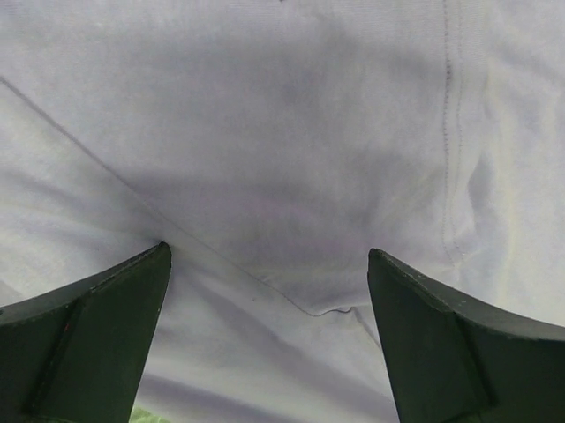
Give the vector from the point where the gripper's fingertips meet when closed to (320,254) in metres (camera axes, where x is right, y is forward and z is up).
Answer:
(0.026, 0.026, -0.003)

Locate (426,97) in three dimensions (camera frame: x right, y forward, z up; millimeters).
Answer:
(67, 157, 53)

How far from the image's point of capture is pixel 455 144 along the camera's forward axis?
0.559 ft

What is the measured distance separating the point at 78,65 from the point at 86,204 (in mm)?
52

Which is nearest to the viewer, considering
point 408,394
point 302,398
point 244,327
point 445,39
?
point 408,394

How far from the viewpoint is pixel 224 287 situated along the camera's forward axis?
170mm

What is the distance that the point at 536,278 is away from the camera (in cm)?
22.4

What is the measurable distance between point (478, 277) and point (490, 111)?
10.0 centimetres

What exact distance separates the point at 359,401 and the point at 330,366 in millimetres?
42

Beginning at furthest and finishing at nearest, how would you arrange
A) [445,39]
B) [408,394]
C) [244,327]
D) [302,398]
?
1. [302,398]
2. [244,327]
3. [445,39]
4. [408,394]

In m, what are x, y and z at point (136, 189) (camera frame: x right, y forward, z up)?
(-0.060, 0.142, 0.010)

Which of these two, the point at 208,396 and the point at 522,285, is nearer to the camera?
the point at 208,396

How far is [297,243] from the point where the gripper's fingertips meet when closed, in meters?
0.03

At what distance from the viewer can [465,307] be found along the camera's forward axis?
0.273ft

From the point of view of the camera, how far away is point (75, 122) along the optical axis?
5.01 inches

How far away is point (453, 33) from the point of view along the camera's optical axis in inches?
5.86

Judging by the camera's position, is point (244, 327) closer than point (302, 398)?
Yes

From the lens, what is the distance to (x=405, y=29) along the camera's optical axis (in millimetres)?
143

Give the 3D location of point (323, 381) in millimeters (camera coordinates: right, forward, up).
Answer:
(25, 205, -100)

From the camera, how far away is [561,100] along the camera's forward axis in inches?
6.92

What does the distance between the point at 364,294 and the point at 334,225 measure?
1.88 inches

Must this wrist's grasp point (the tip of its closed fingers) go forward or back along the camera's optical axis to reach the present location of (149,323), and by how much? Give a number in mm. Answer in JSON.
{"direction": "back", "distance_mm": 22}

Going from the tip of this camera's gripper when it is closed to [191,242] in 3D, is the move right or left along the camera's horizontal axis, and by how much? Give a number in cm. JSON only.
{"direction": "left", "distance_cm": 3.5}

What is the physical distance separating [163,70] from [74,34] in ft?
0.10

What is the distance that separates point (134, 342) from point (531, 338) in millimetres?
110

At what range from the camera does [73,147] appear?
130mm
